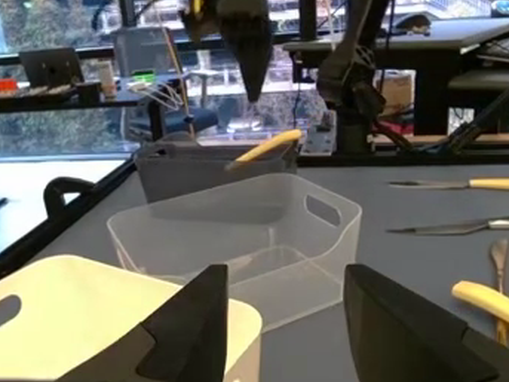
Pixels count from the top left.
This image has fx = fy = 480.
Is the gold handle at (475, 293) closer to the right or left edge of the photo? right
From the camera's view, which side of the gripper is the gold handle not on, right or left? left
